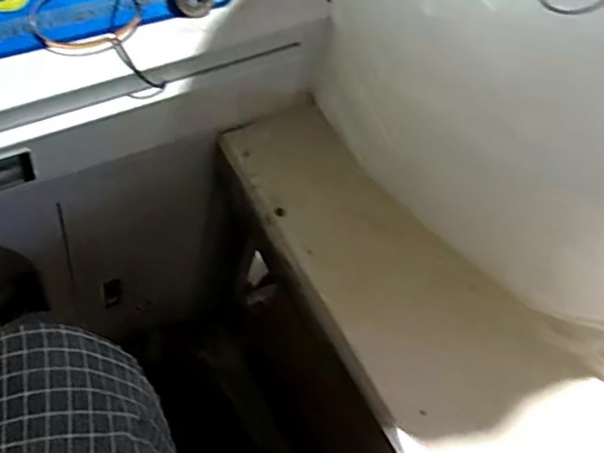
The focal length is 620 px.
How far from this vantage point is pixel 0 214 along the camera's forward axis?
1.673ft

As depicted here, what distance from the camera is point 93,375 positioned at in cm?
43.0

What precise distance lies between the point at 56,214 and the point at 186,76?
0.190 meters

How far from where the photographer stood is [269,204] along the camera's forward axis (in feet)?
1.883

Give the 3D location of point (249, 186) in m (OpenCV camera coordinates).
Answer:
(-0.053, -0.038, 0.579)

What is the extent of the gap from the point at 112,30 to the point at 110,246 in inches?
10.89

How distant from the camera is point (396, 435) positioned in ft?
1.650

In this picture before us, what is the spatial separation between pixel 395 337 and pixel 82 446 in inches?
10.65

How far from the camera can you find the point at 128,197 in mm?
616

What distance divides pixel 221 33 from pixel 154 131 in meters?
0.105

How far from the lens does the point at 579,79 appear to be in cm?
34.0

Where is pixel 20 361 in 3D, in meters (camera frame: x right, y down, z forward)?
(-0.199, 0.096, 0.409)

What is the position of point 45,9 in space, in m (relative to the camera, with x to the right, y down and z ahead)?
(-0.219, -0.186, 0.487)

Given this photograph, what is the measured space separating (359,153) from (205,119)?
5.56 inches

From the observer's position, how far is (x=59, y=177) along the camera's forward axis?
1.672 ft

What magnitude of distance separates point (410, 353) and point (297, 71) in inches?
10.39

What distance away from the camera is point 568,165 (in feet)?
1.289

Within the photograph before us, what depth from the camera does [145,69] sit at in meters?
0.481
